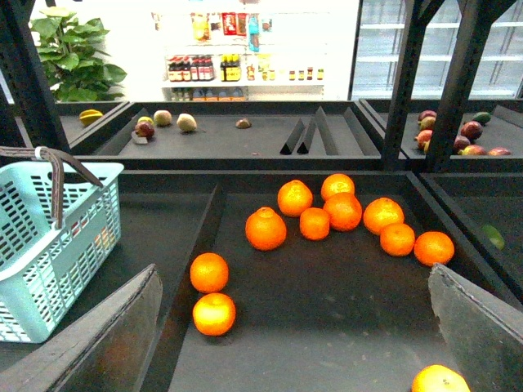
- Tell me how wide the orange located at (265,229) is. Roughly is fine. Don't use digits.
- ten centimetres
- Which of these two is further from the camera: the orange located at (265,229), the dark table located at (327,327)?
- the orange
